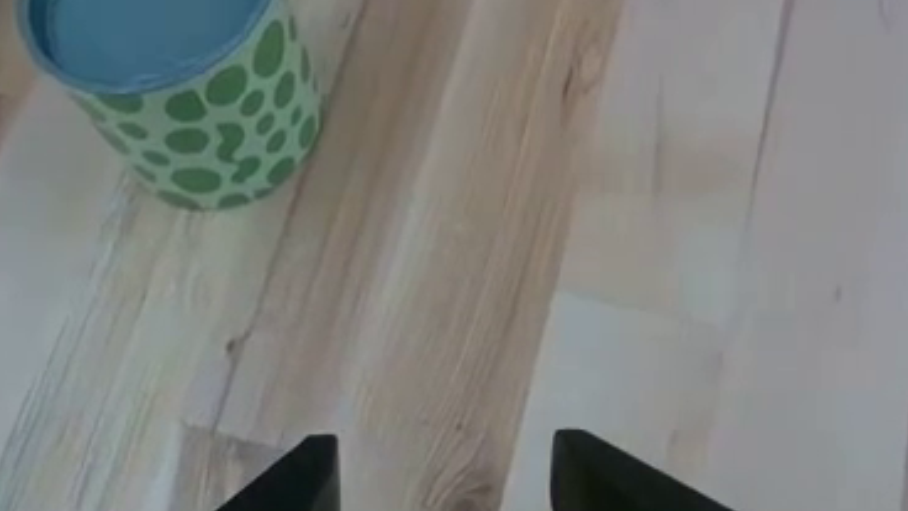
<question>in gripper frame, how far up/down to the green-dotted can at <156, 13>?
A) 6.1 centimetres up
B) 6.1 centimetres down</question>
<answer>A)</answer>
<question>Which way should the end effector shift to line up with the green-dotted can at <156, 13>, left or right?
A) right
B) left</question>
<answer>B)</answer>
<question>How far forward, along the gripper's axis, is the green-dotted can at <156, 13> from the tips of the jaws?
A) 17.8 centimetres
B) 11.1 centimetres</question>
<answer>B)</answer>
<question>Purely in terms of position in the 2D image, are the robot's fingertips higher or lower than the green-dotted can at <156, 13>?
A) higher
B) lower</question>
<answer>B)</answer>
